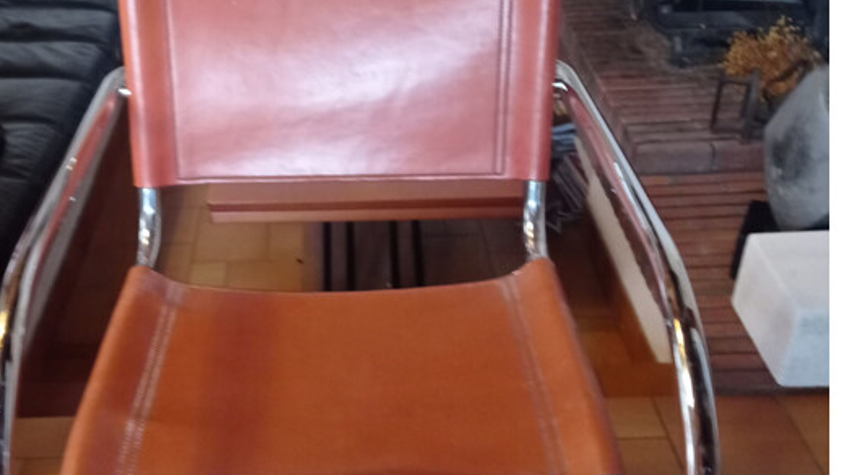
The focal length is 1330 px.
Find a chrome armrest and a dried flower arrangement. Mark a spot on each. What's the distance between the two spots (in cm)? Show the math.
Chrome armrest: at (698, 459), depth ≈ 113.9 cm
Dried flower arrangement: at (771, 57), depth ≈ 236.9 cm
Offset across the image ≈ 76.1 cm
Depth offset = 236.9 − 113.9 = 123.0 cm
Total distance = √(offset across the image² + depth offset²) = √(76.1² + 123.0²) = 144.6 cm
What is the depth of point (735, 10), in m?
2.673
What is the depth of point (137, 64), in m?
1.503
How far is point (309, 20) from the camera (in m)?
1.520
